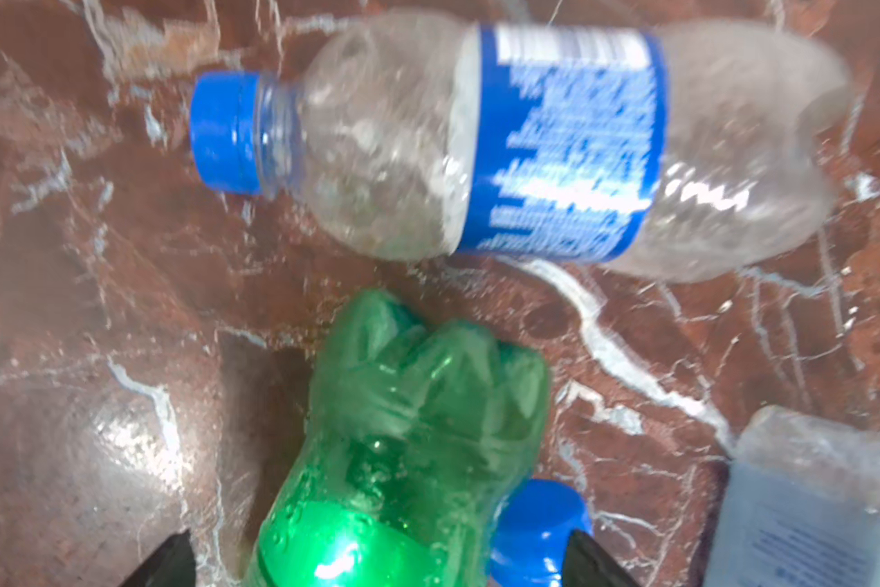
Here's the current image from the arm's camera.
1. If the photo is rotated 180 degrees, on which side of the blue-capped bottle located at <539, 530> does the green bottle located at <405, 400> appear, right or left?
right
2. Suppose the blue-capped bottle located at <539, 530> was accidentally set down in the green bottle located at <405, 400>'s spot. To return it, should it go right or left in this view?
right
